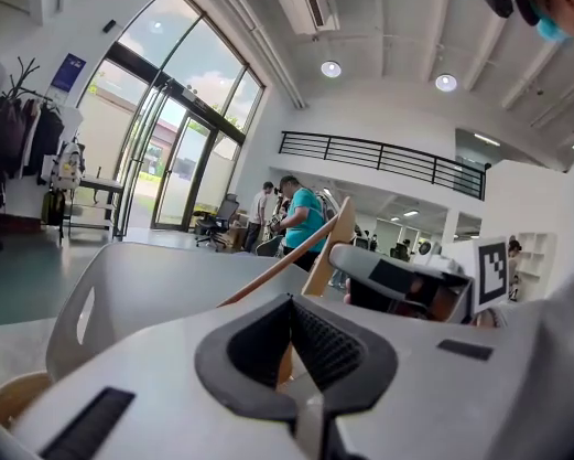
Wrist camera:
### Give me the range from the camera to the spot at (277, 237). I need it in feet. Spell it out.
Six feet.

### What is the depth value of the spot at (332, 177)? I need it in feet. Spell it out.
Fourteen feet.

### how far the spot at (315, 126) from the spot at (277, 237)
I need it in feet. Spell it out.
Fifteen feet.

